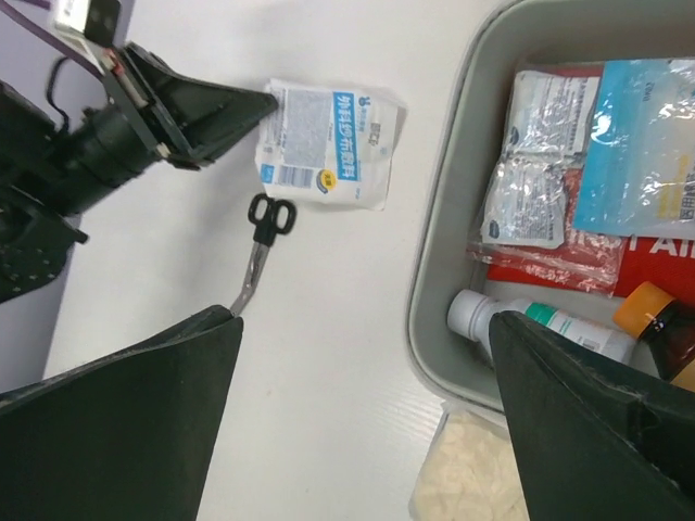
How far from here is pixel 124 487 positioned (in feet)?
0.27

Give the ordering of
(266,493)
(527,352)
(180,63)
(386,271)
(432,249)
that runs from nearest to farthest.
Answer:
(527,352), (432,249), (386,271), (266,493), (180,63)

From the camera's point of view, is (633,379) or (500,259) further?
(500,259)

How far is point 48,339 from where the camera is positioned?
2.513 ft

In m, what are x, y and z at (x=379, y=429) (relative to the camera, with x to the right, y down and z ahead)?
(0.025, 0.130, 0.360)

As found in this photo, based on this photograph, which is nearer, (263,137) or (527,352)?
(527,352)

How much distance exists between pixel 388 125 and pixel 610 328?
233 millimetres

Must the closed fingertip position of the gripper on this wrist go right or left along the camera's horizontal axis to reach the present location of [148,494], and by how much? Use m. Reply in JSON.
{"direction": "left", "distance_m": 0.044}

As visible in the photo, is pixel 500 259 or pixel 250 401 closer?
pixel 500 259

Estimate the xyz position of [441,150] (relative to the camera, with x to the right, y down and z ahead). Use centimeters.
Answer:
(5.3, -6.2, 25.9)

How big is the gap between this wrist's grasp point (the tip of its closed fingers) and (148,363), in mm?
70

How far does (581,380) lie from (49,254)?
421 mm

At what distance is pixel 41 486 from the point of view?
64 millimetres

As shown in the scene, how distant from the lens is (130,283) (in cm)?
60.5

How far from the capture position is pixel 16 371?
743 mm

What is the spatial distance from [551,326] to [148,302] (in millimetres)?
478

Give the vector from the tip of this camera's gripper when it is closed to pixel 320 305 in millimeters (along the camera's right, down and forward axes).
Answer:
(-28, 22, 261)

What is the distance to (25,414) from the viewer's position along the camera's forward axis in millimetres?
63

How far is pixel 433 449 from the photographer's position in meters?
0.32

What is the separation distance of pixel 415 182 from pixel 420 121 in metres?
0.05

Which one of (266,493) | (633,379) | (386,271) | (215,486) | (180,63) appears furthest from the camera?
(180,63)

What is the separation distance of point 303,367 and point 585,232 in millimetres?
259

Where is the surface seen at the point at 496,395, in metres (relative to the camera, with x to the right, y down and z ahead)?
(0.077, 0.070, 0.238)

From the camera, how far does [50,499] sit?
6.6 cm

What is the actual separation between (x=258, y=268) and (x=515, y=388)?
365 millimetres

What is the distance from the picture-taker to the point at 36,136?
1.187 ft

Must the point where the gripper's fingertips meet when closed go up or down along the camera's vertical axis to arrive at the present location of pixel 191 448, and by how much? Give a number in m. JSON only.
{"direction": "down", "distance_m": 0.028}
